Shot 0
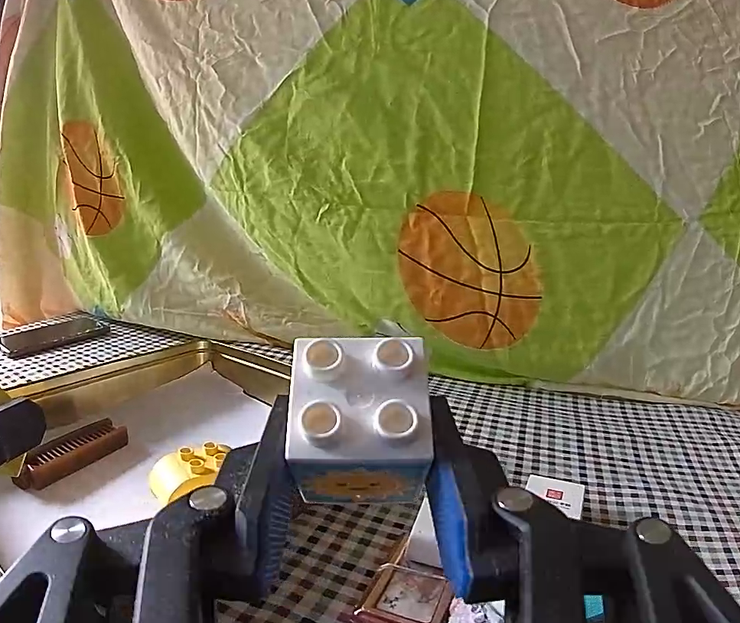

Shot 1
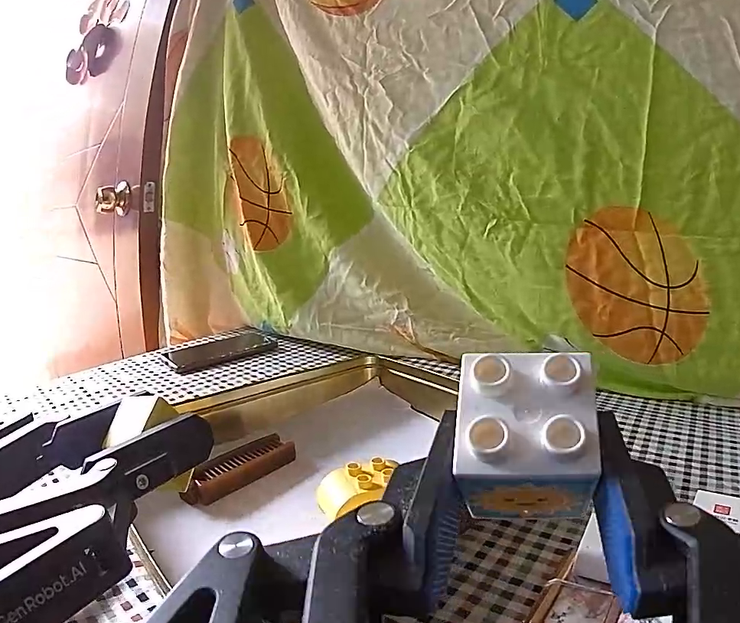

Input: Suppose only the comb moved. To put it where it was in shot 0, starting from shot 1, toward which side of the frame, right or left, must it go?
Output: left
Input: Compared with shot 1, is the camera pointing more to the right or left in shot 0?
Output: right
